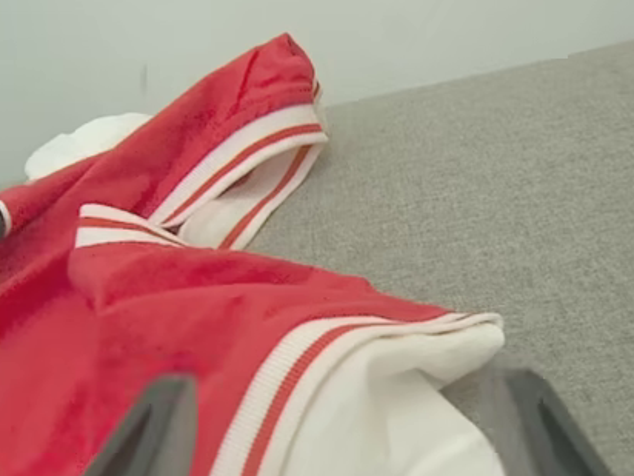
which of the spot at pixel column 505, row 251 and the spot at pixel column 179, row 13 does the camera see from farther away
the spot at pixel column 179, row 13
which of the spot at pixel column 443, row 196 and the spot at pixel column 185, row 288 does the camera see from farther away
the spot at pixel column 443, row 196
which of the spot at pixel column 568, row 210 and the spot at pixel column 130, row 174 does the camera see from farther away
the spot at pixel column 130, row 174
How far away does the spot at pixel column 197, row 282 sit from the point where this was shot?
around 21.0 cm
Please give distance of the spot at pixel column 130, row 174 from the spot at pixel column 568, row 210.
around 16.3 cm
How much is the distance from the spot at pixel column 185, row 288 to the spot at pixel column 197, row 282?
around 0.5 cm
